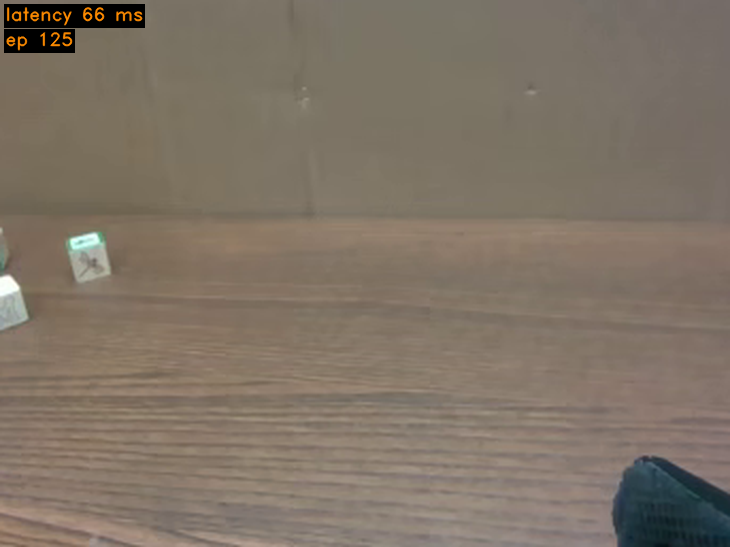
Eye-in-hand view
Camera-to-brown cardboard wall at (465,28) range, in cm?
55.3 cm
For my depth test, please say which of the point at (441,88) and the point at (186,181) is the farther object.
The point at (186,181)
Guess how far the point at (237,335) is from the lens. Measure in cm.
47.6 cm
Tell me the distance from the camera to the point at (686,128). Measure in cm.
56.4 cm
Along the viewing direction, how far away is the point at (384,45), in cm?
56.9 cm
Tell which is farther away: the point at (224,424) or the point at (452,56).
The point at (452,56)
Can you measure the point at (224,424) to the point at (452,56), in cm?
34.9 cm
